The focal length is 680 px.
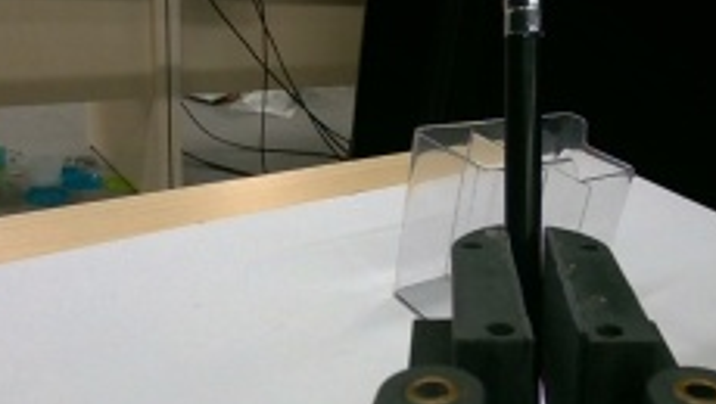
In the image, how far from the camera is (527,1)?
0.095 m

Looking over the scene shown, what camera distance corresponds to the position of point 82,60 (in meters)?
1.567

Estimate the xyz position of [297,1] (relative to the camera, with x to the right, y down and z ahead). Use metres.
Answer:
(-0.139, -0.490, 1.729)

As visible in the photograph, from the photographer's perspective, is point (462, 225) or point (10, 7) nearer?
point (462, 225)

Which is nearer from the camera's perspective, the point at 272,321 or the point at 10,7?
the point at 272,321

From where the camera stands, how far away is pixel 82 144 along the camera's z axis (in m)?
2.152

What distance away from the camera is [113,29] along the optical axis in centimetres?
157.0

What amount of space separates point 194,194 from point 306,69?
4.387 ft

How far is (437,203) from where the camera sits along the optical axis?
34.7cm

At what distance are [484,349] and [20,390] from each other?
288mm

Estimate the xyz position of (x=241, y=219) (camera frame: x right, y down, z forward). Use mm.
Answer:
(-75, 12, 469)

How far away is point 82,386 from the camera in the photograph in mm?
308

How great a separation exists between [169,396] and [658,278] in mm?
322

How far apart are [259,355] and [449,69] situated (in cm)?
116.3

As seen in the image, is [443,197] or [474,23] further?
[474,23]

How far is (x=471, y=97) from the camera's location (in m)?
1.455

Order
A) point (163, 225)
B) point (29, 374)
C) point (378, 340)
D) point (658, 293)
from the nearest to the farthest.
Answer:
point (29, 374) < point (378, 340) < point (658, 293) < point (163, 225)

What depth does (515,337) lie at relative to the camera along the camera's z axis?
0.068 m

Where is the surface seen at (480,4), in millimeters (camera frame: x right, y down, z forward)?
(254, -402, 1376)

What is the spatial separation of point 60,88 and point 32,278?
51.21 inches

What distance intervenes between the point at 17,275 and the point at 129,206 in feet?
0.433

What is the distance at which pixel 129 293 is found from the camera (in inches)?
14.82

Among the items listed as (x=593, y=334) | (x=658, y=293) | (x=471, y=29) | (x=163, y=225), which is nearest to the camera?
(x=593, y=334)
